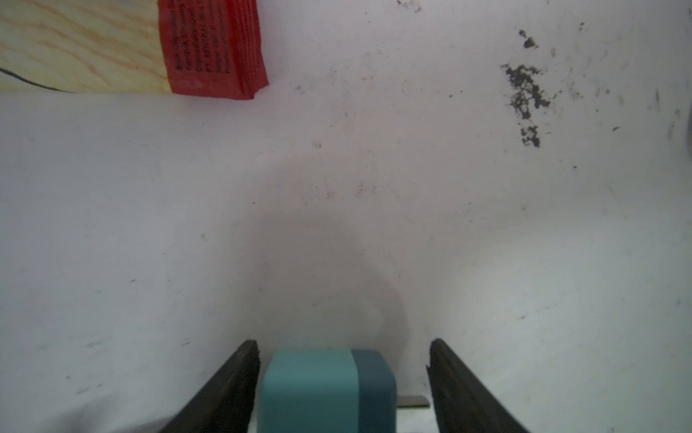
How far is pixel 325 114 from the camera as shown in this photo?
11.9 cm

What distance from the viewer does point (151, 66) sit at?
0.10 metres

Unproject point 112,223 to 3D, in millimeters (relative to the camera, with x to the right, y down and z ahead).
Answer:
(-96, 4, 100)

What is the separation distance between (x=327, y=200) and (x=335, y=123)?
3.6cm

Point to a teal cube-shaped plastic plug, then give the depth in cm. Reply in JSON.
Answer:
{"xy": [325, 390], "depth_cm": 7.7}

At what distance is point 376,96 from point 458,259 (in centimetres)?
8.6

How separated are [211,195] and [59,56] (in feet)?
0.22

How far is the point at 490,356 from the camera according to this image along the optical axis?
0.11 m

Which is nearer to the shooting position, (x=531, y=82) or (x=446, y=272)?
(x=446, y=272)

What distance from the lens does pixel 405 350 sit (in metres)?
0.11

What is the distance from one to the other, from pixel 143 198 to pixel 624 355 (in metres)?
0.24

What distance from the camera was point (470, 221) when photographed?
0.12 metres

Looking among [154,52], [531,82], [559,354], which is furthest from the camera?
[531,82]

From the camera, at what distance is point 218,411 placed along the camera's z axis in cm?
6.4

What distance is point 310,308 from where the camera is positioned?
0.11m

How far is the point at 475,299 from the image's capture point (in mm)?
116

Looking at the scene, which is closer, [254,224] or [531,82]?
[254,224]

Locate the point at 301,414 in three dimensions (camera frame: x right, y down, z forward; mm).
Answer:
(-13, 58, 75)
